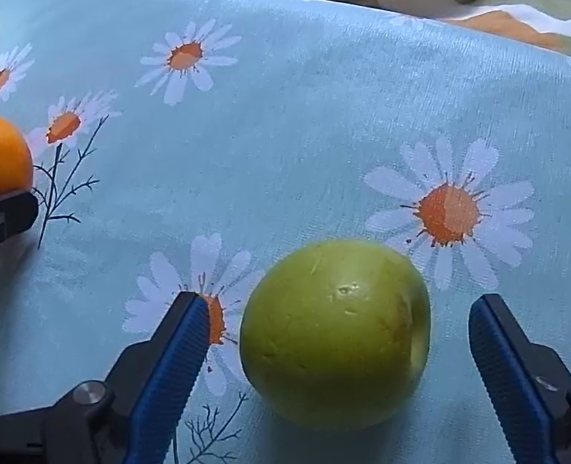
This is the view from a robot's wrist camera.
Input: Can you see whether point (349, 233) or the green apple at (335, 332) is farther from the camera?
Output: point (349, 233)
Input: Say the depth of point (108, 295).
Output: 17.2 centimetres
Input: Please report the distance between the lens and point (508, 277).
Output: 13.9 centimetres
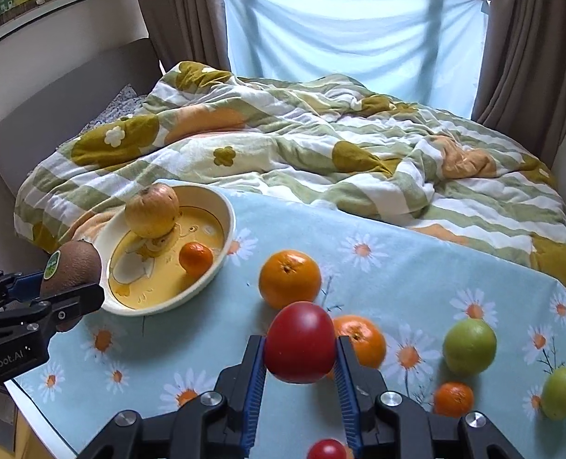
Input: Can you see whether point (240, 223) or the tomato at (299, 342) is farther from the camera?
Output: point (240, 223)
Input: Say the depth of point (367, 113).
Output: 99.5 centimetres
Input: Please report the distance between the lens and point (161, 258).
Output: 32.7 centimetres
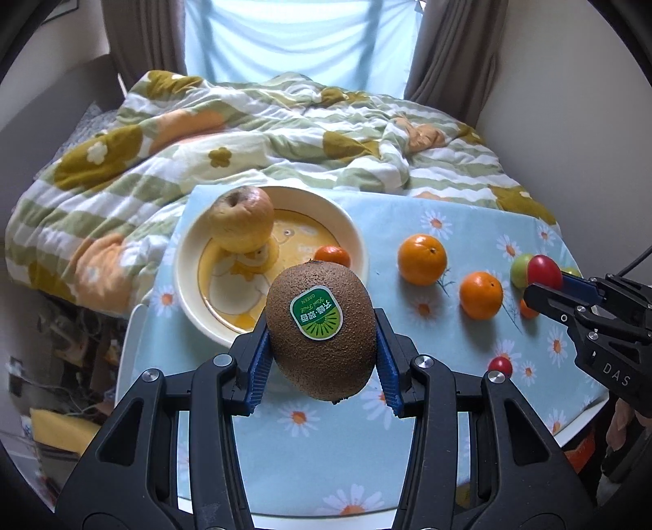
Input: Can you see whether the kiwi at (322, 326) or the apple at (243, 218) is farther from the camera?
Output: the apple
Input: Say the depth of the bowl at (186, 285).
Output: 21.9 centimetres
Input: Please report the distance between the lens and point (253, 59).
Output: 108.3 centimetres
